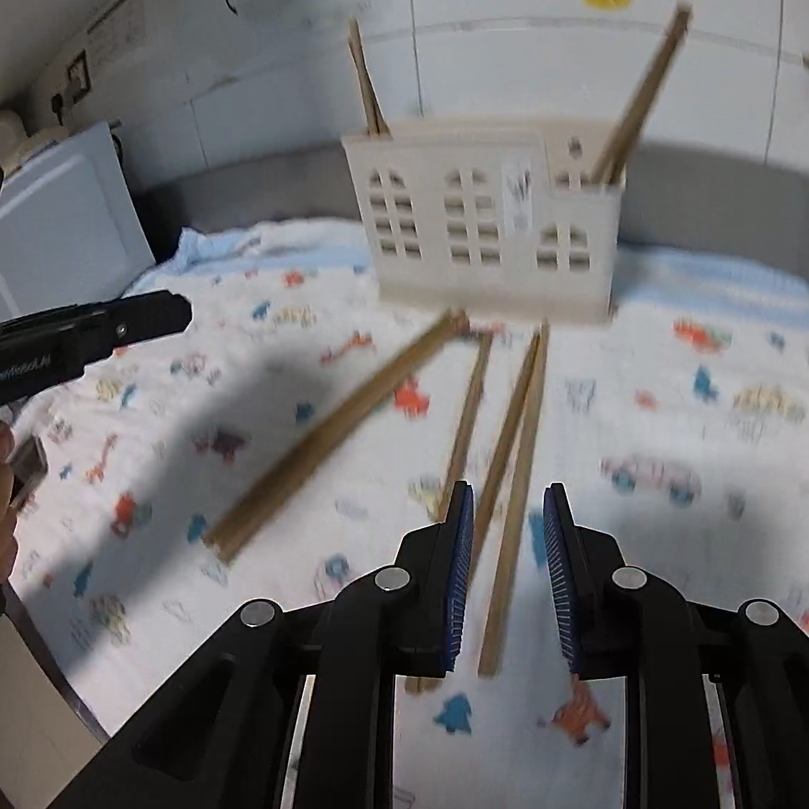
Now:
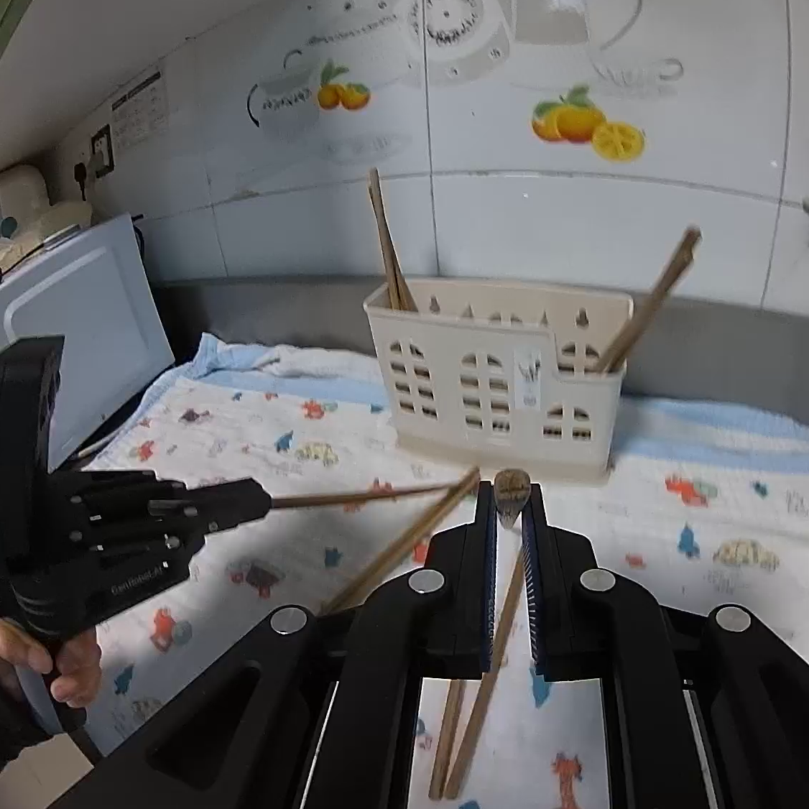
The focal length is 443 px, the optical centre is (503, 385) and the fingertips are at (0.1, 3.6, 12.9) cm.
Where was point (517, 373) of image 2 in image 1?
[505, 189]
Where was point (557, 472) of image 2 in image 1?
[554, 310]
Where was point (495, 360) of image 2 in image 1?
[481, 175]
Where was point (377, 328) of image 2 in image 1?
[355, 162]
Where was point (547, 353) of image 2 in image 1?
[537, 162]
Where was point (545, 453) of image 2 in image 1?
[541, 288]
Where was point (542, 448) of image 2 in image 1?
[537, 282]
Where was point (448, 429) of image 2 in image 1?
[433, 268]
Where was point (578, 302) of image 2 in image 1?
[569, 128]
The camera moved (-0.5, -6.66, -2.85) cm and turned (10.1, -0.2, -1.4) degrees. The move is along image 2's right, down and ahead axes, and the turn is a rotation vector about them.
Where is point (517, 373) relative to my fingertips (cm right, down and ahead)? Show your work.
Same point in image 1: (505, 189)
Lens distortion: too large to triangulate
Depth ≈ 30.5 cm
Right of the camera = (x − centre x) × depth / focal length = (517 − 503) × 30.5 / 443 = 1.0 cm
Down from the camera = (y − centre y) × depth / focal length = (373 − 385) × 30.5 / 443 = -0.8 cm
From the fingertips = (right, down, depth) − fingertips = (1.0, -0.8, 30.5) − (0.1, 3.6, 12.9) = (0.9, -4.4, 17.6) cm
Would the fingertips close on that exact spot? no
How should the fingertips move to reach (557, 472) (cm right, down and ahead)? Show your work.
Same point in image 1: (554, 310)
Lens distortion: small
Without the rotation = (554, 310) rotated by (-10.1, 0.2, 1.4) degrees = (556, 390)
Shift in y = 390 − 472 = -82 px
Pixels from centre = 390 − 385 = 5 px
Depth = (focal length × move down − pixels from centre × move ahead) / shift = (443 × (-6.66) − 5 × (-2.85)) / (-82) = (-2950.38 − (-14.25)) / (-82) = -2936.13 / (-82) = 35.8 cm
Right of the camera ≈ 4.5 cm
Down from the camera ≈ 7.2 cm
From the fingertips = (right, down, depth) − fingertips = (4.5, 7.2, 35.8) − (0.1, 3.6, 12.9) = (4.4, 3.6, 22.9) cm
Would the fingertips close on that exact spot? no
